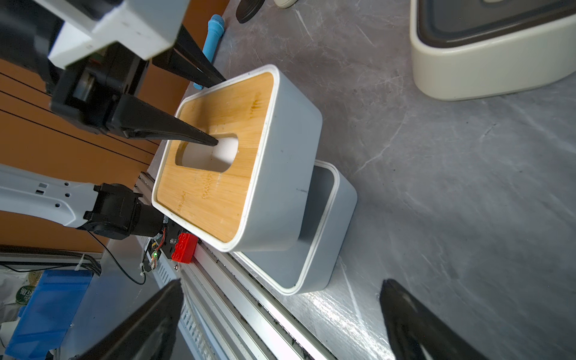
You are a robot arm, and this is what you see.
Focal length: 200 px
<question>Teleop check — nudging the hand 6 cm forward, would it still be short of the grey-lidded tissue box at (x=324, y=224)? Answer yes or no.</question>
<answer>Yes.</answer>
<question>aim check on the grey-lidded tissue box, tolerance 2.5 cm
Answer yes or no.</question>
<answer>No.</answer>
